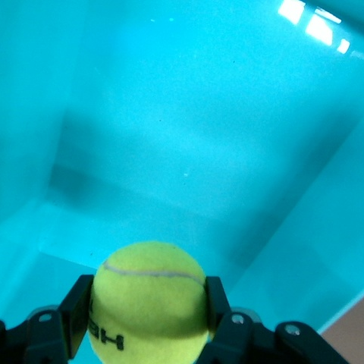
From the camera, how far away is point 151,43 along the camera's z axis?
212 mm

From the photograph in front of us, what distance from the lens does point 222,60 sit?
22.0 centimetres

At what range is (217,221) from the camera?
295mm

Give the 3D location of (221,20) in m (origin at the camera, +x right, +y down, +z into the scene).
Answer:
(0.027, -0.114, 0.207)

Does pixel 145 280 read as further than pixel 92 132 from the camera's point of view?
No

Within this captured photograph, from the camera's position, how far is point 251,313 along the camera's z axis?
247 millimetres

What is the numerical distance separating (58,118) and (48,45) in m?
0.070

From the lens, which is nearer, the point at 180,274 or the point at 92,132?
the point at 180,274

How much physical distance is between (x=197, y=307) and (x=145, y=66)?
17.2 cm

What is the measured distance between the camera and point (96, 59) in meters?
0.216

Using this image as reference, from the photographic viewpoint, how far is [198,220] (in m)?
0.295

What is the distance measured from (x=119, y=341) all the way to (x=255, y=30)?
212 millimetres

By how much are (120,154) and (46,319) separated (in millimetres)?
166

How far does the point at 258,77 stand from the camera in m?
0.227

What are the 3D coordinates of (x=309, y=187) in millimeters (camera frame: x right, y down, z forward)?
(116, 5, 271)

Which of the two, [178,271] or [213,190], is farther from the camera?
[213,190]

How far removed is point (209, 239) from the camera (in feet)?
1.009
